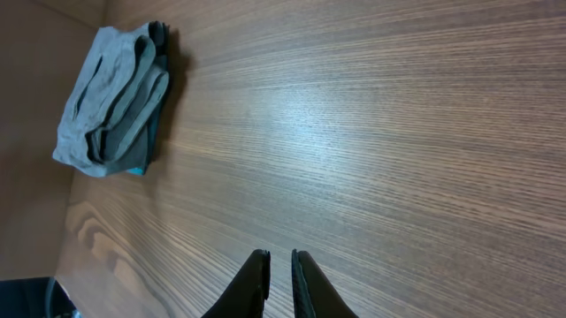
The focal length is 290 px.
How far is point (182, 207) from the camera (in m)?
0.442
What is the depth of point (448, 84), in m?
0.236
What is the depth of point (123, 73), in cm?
44.8
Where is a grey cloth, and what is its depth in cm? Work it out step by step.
Location: (120, 87)
Edges: (93, 176), (134, 31)
Size in pixels = √((134 − 93)² + (176 − 31)²) = 151 px
True size ≈ 24.6 cm
Depth = focal length × true size ÷ size in pixels = 290 × 24.6 ÷ 151 = 47.2 cm
